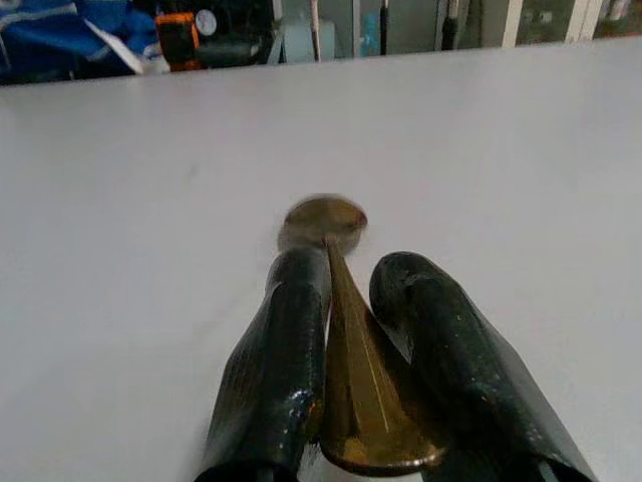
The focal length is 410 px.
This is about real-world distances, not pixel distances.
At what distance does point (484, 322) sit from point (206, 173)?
0.233 metres

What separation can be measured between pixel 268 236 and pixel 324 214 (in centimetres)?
2.8

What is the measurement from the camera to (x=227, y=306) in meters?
0.153

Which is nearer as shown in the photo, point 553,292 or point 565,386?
point 565,386

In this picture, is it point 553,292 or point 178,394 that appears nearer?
point 178,394

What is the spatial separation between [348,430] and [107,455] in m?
0.079

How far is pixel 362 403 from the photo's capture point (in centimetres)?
6.7

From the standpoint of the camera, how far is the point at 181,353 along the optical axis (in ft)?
0.440

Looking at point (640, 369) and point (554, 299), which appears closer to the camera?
point (640, 369)

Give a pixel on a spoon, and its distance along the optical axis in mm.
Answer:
(358, 387), 70 mm

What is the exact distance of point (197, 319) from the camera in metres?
0.148

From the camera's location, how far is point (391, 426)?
6.2cm

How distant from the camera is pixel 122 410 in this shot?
4.62 inches

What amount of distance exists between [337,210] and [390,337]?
0.114 meters

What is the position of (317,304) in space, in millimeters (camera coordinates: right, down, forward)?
(0, 12, 71)

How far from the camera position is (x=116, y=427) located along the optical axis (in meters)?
0.113

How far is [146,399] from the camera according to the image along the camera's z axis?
12.0 centimetres

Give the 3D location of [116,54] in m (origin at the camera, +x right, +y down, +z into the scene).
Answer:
(-0.356, -0.320, 0.710)
